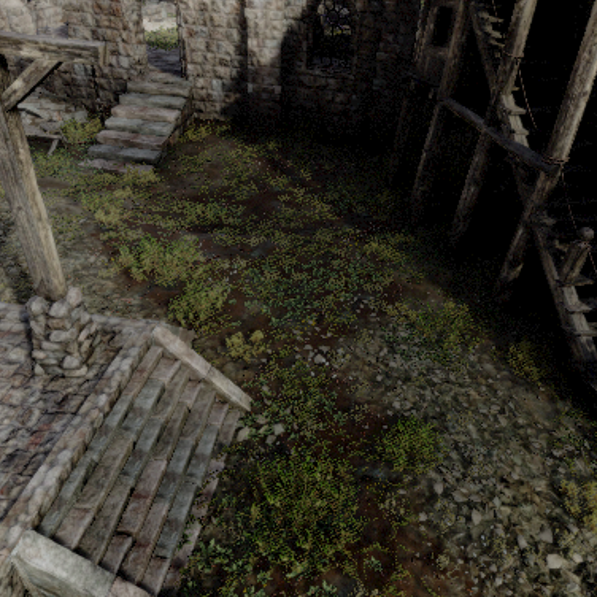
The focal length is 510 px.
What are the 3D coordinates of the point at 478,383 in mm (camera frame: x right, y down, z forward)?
(3756, 1737, 10250)

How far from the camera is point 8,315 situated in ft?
29.9

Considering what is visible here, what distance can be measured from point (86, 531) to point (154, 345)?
305cm

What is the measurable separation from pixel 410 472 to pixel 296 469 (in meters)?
1.94

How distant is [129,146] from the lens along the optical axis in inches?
748

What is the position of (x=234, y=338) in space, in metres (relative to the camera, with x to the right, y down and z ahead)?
(-1.29, 0.82, 10.90)

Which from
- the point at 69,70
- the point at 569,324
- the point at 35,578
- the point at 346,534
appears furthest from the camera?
the point at 69,70

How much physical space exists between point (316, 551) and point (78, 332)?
4.71 metres

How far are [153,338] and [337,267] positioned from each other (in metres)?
6.02

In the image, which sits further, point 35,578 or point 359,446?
point 359,446

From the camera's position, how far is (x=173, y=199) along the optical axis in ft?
57.5

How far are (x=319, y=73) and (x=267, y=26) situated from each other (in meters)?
2.55

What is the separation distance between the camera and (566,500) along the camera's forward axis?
8087 millimetres

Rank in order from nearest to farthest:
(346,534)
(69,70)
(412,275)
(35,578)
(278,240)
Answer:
(35,578) < (346,534) < (412,275) < (278,240) < (69,70)

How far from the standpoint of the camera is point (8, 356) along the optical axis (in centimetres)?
847

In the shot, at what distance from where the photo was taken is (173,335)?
9127 millimetres

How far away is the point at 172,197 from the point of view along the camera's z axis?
1759 centimetres

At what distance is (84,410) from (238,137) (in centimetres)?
1527

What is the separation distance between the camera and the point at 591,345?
31.9ft

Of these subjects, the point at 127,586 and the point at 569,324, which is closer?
the point at 127,586

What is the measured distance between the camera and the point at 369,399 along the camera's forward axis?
988cm

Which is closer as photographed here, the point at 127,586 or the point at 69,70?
the point at 127,586

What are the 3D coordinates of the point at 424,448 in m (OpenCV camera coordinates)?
(2.16, 2.50, 8.47)
